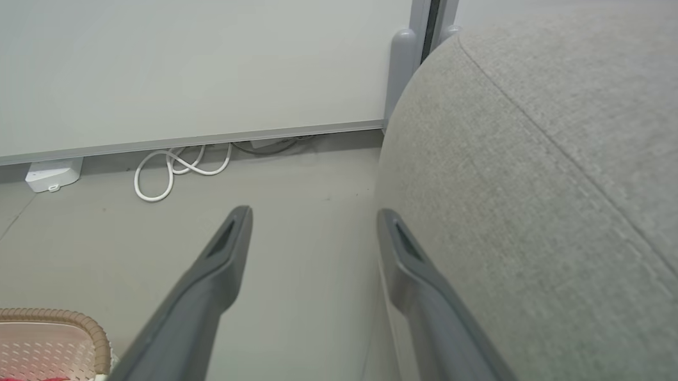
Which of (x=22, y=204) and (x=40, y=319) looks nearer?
(x=40, y=319)

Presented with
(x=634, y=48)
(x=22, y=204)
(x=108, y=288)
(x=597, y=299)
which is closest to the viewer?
(x=597, y=299)

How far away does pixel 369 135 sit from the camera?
0.709m

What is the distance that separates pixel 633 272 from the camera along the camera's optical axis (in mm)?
93

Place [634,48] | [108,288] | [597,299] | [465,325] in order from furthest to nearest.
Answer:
[108,288]
[634,48]
[597,299]
[465,325]

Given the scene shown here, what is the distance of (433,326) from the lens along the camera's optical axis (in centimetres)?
6.5

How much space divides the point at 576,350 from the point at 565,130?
3.35 inches

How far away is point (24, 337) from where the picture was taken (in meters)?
0.266

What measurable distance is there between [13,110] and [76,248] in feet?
0.885

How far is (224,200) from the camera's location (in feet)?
1.870

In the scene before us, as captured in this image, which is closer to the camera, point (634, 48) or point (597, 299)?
point (597, 299)

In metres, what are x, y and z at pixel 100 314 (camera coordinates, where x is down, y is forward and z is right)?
(0.178, 0.409, -0.340)

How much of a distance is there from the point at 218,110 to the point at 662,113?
56.2 centimetres

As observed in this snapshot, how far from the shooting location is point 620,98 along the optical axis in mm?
131

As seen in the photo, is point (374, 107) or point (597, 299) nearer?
point (597, 299)

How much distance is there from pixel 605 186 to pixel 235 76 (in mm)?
519

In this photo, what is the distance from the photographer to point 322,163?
0.644 meters

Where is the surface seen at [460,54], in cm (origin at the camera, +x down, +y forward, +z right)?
(-9.2, 21.8, 8.1)

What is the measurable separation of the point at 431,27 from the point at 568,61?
0.411 meters

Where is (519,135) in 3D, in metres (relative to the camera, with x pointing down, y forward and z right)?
(-0.025, 0.146, 0.081)

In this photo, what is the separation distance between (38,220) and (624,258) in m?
0.785

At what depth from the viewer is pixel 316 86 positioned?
55.0cm

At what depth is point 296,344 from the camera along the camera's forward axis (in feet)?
1.275
